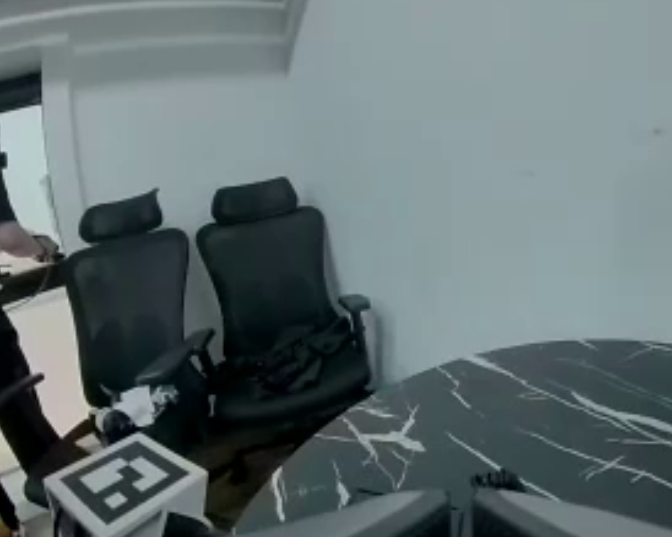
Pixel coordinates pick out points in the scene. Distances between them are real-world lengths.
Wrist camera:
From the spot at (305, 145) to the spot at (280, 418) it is 1129mm.
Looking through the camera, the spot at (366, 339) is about 1513mm away.
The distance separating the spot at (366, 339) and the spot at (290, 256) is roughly 460mm.
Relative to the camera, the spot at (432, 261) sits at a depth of 1033mm.
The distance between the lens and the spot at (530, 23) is 609mm.
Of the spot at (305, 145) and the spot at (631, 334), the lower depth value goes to the spot at (631, 334).
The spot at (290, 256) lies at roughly 1571mm from the camera.
